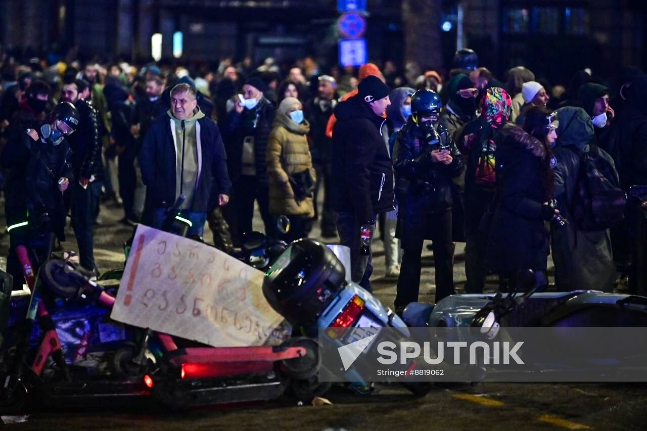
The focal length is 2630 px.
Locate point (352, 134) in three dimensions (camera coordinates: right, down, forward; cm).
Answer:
(20, -58, 1873)

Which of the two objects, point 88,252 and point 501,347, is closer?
point 501,347

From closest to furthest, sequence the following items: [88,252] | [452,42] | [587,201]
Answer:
1. [587,201]
2. [88,252]
3. [452,42]

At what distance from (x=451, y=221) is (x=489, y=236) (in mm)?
1607

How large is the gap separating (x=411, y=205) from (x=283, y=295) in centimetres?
527

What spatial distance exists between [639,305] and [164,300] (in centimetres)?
300

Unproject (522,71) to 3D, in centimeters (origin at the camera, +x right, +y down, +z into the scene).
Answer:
(193, -139, 2539)

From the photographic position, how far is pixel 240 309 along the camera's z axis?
14531 millimetres

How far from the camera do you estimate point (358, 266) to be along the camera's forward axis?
19141 millimetres

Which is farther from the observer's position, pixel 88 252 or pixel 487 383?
pixel 88 252

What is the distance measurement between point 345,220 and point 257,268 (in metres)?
3.89

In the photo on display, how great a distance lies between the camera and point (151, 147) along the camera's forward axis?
1977 cm

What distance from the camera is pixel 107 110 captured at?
109 ft

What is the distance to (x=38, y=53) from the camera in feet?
234

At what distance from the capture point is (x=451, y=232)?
19.4 m

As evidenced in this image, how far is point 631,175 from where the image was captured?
2244 centimetres

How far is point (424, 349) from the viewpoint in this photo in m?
16.3

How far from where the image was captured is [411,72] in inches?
1831

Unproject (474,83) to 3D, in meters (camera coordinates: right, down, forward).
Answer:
(1.41, -1.23, 24.47)

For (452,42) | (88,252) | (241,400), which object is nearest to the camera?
(241,400)

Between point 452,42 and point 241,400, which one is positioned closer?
point 241,400

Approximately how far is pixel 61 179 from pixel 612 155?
5013 millimetres

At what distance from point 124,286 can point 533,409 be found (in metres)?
2.32
